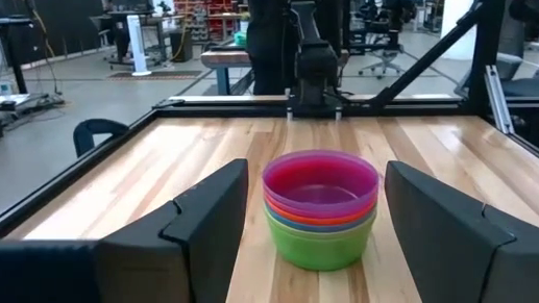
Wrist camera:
**In the gripper's own frame, where vertically is the purple bowl at (321, 182) compared with the gripper's line of pointing? No need to be exact.**
Moving 15 cm down aligns it.

**How deep is the purple bowl at (321, 182) relative to the fingertips, in the gripper's pointing direction? No need to be exact.**
Roughly 25 cm ahead of the tips.

**Current distance from fingertips to the green bowl at (318, 251)? No need to be exact.**
Close to 23 cm.

